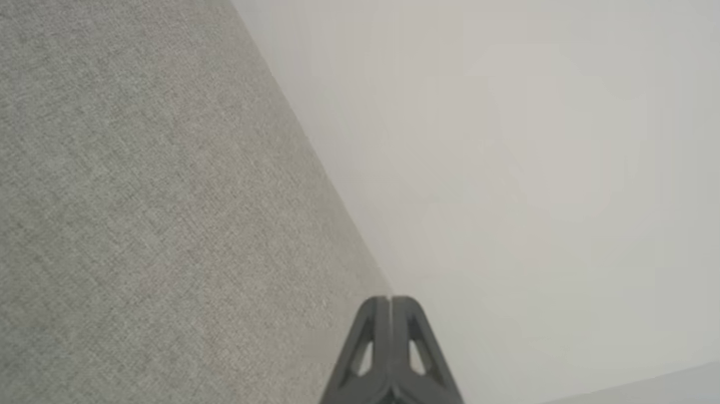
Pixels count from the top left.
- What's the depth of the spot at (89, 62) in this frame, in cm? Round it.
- Along the camera's viewing axis, the spot at (89, 62) is 23cm out.
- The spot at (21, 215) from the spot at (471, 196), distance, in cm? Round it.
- The actual distance between the spot at (21, 215) and the spot at (471, 196) is close to 50cm.
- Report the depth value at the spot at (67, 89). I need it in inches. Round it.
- The camera sees the spot at (67, 89) at a depth of 8in.
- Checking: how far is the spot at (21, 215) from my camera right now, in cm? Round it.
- From the lens, the spot at (21, 215) is about 17cm away.
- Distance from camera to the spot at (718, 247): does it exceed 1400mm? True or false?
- False.
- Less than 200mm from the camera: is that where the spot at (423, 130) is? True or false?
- False.
